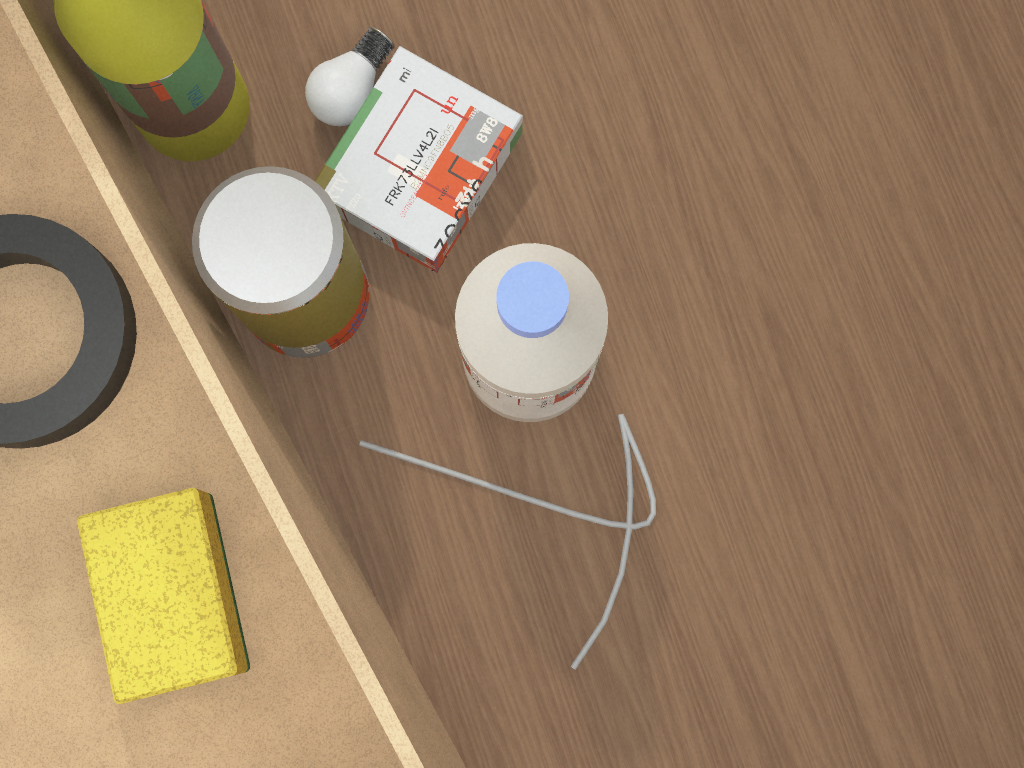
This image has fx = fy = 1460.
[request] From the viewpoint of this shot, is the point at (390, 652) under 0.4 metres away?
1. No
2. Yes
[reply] 1.
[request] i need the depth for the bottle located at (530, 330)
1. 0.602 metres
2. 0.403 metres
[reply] 1.
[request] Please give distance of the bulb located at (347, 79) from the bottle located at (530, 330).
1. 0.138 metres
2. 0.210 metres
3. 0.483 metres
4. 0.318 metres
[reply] 2.
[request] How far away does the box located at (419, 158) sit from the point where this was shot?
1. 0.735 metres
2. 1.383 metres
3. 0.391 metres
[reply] 1.
